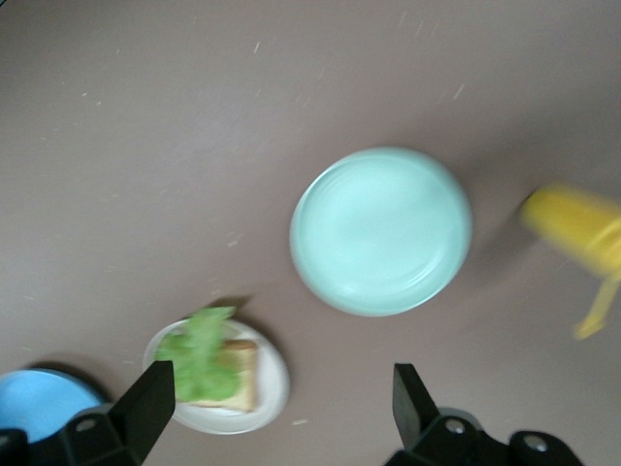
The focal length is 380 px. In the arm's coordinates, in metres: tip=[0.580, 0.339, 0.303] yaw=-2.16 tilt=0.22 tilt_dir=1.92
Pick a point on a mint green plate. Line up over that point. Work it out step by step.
Mint green plate: at (382, 223)
Where the gripper would land: (333, 212)
Gap right in the picture ≈ 0.059 m
Gap up in the picture ≈ -0.014 m
Picture right, in the arm's axes = (cos(yaw), sin(yaw)) = (cos(-2.16), sin(-2.16)) = (-0.556, -0.831)
Picture up, in the arm's axes = (-sin(yaw), cos(yaw)) = (0.831, -0.556)
Move = gap right · picture right + gap up · picture up = 0.059 · (-0.556, -0.831) + (-0.014) · (0.831, -0.556) = (-0.044, -0.041) m
New position = tip + move = (0.580, 0.339) + (-0.044, -0.041) = (0.536, 0.298) m
Length of the move = √((-0.044)² + (-0.041)²) = 0.060 m
Lined up already (within 0.02 m)? 0.060 ≥ 0.02, so no
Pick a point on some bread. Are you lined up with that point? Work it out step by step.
Bread: at (245, 349)
Where the gripper would land: (333, 212)
Gap right in the picture ≈ -0.120 m
Gap up in the picture ≈ -0.192 m
Picture right, in the arm's axes = (cos(yaw), sin(yaw)) = (cos(-2.16), sin(-2.16)) = (-0.556, -0.831)
Picture up, in the arm's axes = (-sin(yaw), cos(yaw)) = (0.831, -0.556)
Move = gap right · picture right + gap up · picture up = -0.120 · (-0.556, -0.831) + (-0.192) · (0.831, -0.556) = (-0.093, 0.206) m
New position = tip + move = (0.580, 0.339) + (-0.093, 0.206) = (0.487, 0.545) m
Length of the move = √((-0.093)² + 0.206²) = 0.226 m
Lined up (within 0.02 m)? 0.226 ≥ 0.02, so no
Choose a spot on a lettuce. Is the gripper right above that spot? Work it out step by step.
Lettuce: at (206, 371)
Where the gripper would land: (333, 212)
Gap right in the picture ≈ -0.179 m
Gap up in the picture ≈ -0.231 m
Picture right, in the arm's axes = (cos(yaw), sin(yaw)) = (cos(-2.16), sin(-2.16)) = (-0.556, -0.831)
Picture up, in the arm's axes = (-sin(yaw), cos(yaw)) = (0.831, -0.556)
Move = gap right · picture right + gap up · picture up = -0.179 · (-0.556, -0.831) + (-0.231) · (0.831, -0.556) = (-0.092, 0.277) m
New position = tip + move = (0.580, 0.339) + (-0.092, 0.277) = (0.488, 0.616) m
Length of the move = √((-0.092)² + 0.277²) = 0.292 m
Lined up (within 0.02 m)? 0.292 ≥ 0.02, so no
